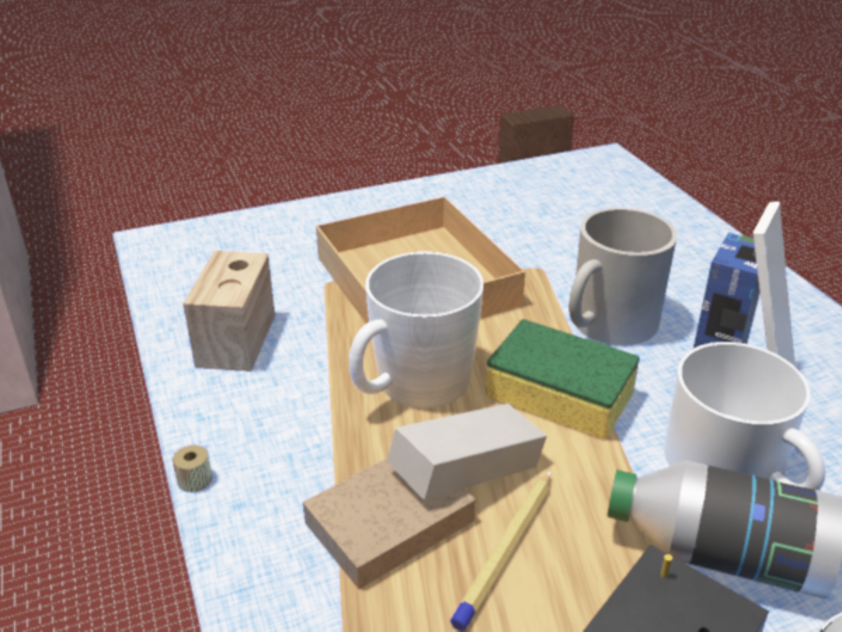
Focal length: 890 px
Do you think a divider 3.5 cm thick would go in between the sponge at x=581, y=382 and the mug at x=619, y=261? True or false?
False.
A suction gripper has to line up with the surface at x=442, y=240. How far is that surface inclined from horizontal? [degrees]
1
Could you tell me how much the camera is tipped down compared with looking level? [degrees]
35
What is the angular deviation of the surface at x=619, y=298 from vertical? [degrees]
1
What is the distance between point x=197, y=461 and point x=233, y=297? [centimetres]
13.9
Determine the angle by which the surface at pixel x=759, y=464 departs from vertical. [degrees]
1
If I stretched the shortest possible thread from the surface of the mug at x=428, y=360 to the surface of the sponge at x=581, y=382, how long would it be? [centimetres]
1.1
